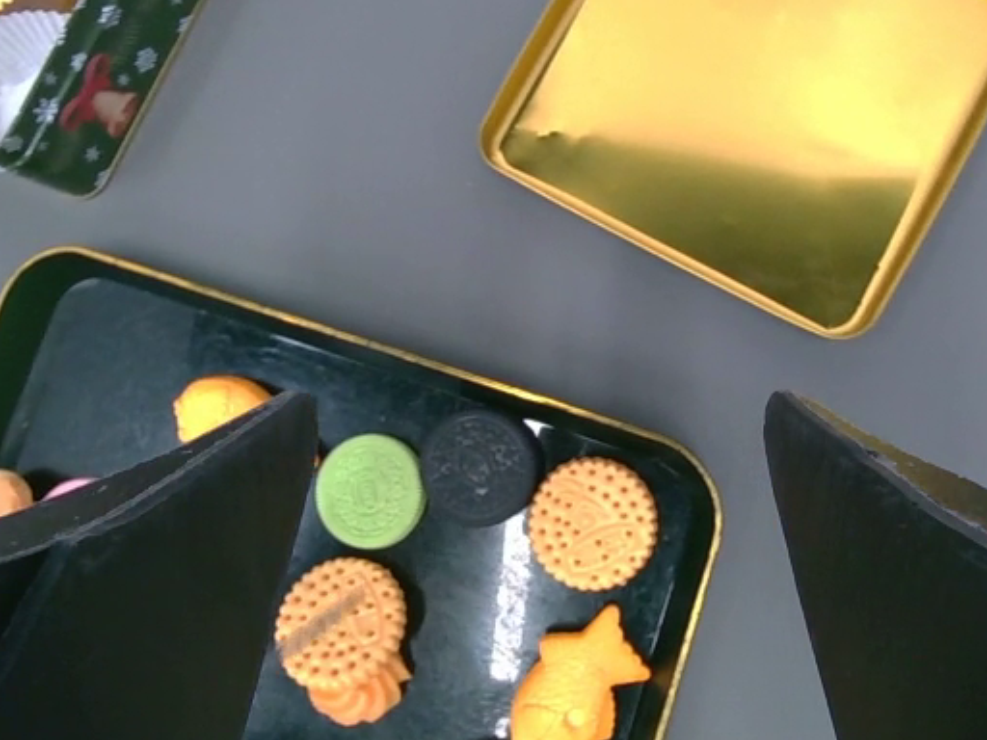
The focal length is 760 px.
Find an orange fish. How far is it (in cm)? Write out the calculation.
Location: (563, 715)
Edges: (536, 663), (614, 713)
Apparent span = sqrt((614 - 536)**2 + (713 - 663)**2) = 93 px
Actual span ~ 3.2 cm
Depth = focal length * actual span / apparent span = 760 * 3.2 / 93 = 26.2 cm
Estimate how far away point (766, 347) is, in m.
0.295
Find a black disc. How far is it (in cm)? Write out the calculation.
Location: (482, 455)
Edges: (423, 468), (538, 468)
Apparent span = 538 - 423 = 115 px
Actual span ~ 4.5 cm
Depth = focal length * actual span / apparent span = 760 * 4.5 / 115 = 29.7 cm
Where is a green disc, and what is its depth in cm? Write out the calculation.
Location: (371, 492)
Edges: (371, 434), (371, 548)
Apparent span = 548 - 434 = 114 px
Actual span ~ 4.4 cm
Depth = focal length * actual span / apparent span = 760 * 4.4 / 114 = 29.3 cm
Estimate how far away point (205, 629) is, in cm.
10.2
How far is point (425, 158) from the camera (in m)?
0.327
